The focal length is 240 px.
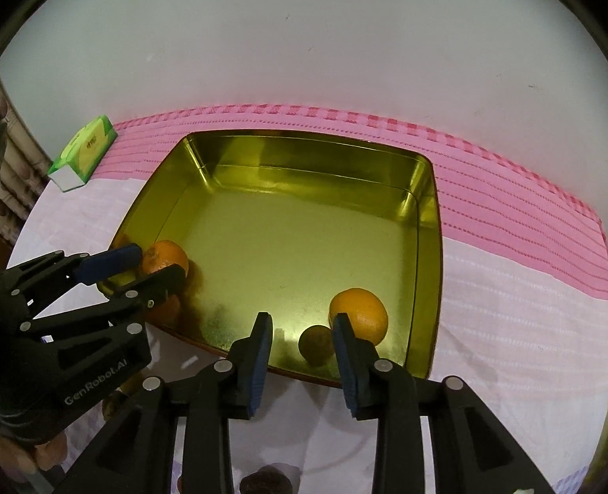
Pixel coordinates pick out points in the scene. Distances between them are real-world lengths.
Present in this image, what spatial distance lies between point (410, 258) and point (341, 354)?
0.402ft

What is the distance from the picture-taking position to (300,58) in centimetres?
23.1

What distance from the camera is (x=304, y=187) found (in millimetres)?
224

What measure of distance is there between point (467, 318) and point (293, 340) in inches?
5.40

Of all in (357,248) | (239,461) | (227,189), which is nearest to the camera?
(239,461)

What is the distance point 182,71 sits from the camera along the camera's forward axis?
0.264m

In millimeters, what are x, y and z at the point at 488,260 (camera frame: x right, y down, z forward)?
(169, 10, 175)

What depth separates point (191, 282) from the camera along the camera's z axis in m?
0.184

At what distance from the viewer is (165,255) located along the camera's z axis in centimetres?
16.2

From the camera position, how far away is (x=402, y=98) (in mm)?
237

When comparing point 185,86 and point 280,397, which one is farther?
point 185,86

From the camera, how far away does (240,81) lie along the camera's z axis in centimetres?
27.3

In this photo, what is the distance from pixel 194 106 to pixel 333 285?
358mm

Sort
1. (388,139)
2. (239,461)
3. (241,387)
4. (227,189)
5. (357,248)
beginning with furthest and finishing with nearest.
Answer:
(388,139), (227,189), (357,248), (239,461), (241,387)

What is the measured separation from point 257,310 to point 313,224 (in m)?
0.084

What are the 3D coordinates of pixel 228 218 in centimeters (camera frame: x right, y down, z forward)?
(-6.8, -2.6, 21.3)

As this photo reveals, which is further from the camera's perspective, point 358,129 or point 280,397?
point 358,129

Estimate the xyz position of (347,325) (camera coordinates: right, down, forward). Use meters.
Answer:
(0.019, 0.034, 0.102)

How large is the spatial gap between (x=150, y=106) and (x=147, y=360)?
45.2cm

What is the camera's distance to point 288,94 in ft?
0.915

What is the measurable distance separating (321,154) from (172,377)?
0.738ft

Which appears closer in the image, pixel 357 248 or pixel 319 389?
pixel 319 389

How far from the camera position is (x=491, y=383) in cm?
12.6
